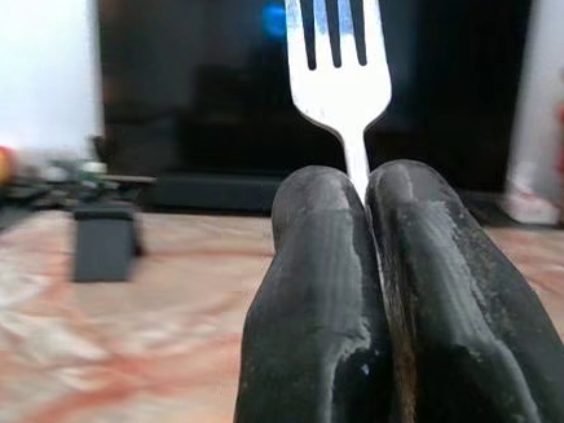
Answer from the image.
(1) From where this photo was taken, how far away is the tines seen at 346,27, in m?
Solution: 0.131m from the camera.
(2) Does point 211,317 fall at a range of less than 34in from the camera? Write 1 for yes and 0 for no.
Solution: 1
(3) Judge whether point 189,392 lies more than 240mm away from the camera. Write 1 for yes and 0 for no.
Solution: 1
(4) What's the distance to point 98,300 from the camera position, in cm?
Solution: Close to 53.4cm.
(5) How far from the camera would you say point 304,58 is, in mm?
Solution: It's roughly 128mm from the lens.
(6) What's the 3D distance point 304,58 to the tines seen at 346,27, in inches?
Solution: About 0.6in.
